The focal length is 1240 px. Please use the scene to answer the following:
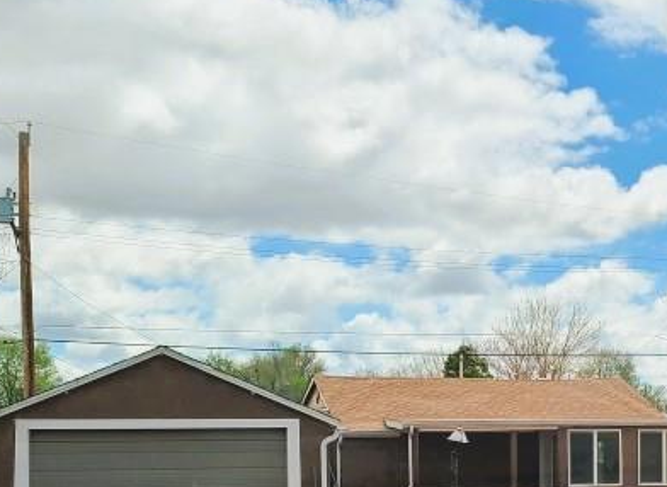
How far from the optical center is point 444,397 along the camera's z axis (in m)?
30.8

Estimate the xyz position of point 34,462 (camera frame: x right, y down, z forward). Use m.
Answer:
(-5.34, 3.91, 22.19)

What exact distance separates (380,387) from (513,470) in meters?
3.99

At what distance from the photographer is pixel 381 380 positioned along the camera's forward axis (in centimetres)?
3209

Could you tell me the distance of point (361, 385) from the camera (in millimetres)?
31579

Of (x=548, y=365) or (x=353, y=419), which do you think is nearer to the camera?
(x=353, y=419)

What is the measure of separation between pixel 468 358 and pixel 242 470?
34.4 meters

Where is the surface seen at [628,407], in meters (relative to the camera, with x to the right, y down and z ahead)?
(7.25, 4.03, 30.31)

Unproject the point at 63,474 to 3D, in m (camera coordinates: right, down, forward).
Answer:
(-4.84, 4.14, 22.28)

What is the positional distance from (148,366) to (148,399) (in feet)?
1.95

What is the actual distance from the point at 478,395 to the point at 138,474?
11237mm

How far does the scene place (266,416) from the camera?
23229 millimetres

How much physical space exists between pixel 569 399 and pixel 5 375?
5534 centimetres

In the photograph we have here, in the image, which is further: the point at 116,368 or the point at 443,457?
the point at 443,457

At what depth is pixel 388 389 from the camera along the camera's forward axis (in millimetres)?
31461

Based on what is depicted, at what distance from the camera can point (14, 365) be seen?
79.0 meters

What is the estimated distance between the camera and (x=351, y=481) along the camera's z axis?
28.1 metres

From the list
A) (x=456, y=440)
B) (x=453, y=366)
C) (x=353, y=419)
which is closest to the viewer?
(x=456, y=440)

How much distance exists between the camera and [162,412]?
2264 cm

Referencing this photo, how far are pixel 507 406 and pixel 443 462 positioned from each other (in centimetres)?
232

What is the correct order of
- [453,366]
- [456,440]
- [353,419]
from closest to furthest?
[456,440]
[353,419]
[453,366]

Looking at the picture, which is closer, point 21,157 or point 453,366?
point 21,157

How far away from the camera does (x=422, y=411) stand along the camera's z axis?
29.2m
